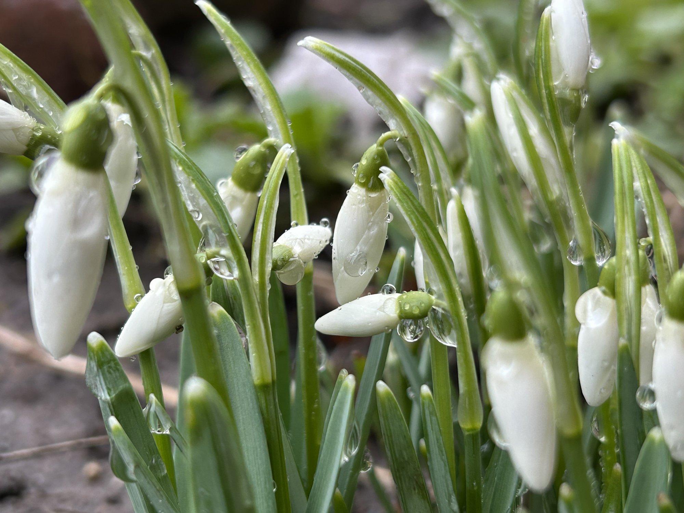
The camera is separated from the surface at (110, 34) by 10.6 centimetres.
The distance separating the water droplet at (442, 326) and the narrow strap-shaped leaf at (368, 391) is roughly 2.3 centimetres.
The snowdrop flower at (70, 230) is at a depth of 11.0 centimetres.
